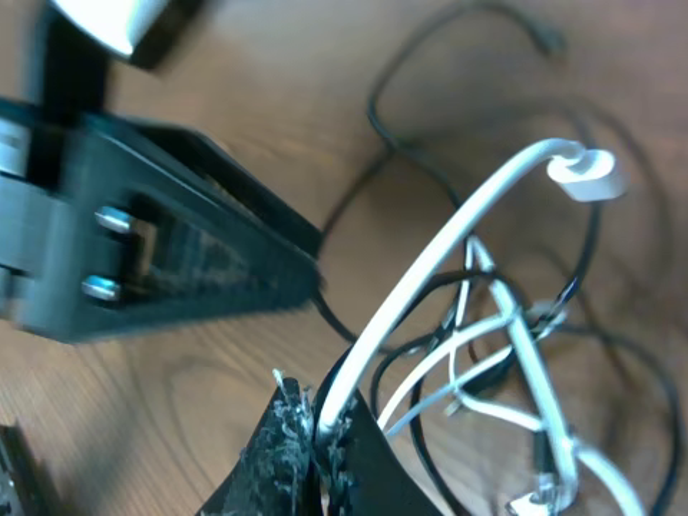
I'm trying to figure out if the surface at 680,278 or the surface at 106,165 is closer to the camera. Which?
Depth-wise, of the surface at 680,278 and the surface at 106,165, the nearer is the surface at 106,165.
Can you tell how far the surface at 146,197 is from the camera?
The distance from the camera to the surface at 146,197 is 12.5 centimetres.
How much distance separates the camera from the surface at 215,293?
Measured from the camera, the surface at 215,293 is 13.9 centimetres away.
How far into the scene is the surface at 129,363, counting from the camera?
The scene depth at the surface at 129,363 is 43.3 centimetres.
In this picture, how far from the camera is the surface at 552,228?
In this image, the depth of the surface at 552,228 is roughly 25.8 centimetres.
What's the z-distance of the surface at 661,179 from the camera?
The image puts the surface at 661,179 at a depth of 23.8 centimetres.
